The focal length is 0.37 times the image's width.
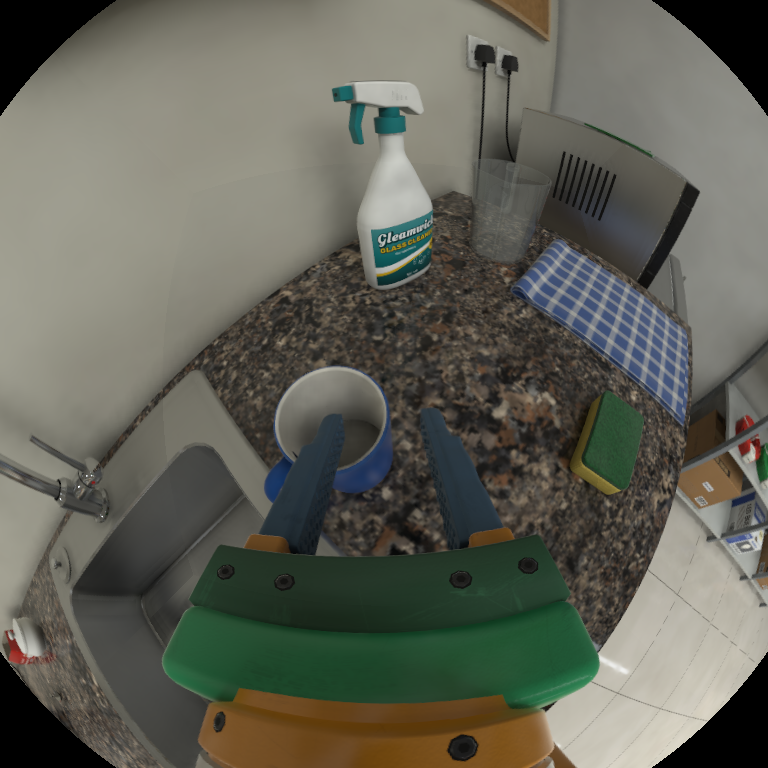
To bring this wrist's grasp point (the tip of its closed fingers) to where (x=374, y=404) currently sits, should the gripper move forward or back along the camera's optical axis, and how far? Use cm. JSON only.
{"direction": "forward", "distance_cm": 5.4}

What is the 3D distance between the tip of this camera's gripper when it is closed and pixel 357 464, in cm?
2.9

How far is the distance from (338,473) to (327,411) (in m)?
0.093

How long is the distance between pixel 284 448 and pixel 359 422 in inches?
4.29

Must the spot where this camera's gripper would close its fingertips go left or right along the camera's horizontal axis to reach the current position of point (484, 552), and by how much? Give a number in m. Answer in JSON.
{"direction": "right", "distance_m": 0.023}

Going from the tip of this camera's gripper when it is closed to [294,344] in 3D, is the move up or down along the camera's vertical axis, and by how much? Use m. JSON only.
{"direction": "up", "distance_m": 0.073}

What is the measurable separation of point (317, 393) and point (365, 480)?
0.254 feet

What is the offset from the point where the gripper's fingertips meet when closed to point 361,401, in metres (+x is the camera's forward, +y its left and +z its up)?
(0.069, 0.018, 0.009)

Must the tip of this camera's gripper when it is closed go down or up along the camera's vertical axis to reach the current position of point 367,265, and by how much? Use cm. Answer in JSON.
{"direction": "up", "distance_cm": 17.7}

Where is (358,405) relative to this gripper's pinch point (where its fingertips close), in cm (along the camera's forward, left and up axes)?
(7.9, 2.1, 0.5)

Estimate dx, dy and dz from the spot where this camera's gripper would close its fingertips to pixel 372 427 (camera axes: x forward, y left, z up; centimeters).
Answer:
(10.4, 1.0, -1.8)

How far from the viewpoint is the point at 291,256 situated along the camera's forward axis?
38.3 cm

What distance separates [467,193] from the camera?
603mm

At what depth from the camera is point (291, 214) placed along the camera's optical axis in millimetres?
334

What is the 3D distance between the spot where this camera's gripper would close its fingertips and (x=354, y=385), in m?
0.057

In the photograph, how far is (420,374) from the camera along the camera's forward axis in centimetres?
30.4

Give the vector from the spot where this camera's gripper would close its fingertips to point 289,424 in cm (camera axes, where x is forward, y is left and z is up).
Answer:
(3.5, 6.9, -0.7)

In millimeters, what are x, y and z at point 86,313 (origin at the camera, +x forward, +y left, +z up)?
(183, 336, 80)

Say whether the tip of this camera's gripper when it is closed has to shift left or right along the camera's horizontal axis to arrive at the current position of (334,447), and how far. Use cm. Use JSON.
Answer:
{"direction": "left", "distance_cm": 2.3}

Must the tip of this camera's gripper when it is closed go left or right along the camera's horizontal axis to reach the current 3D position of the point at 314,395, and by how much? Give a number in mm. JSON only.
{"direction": "left", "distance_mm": 54}
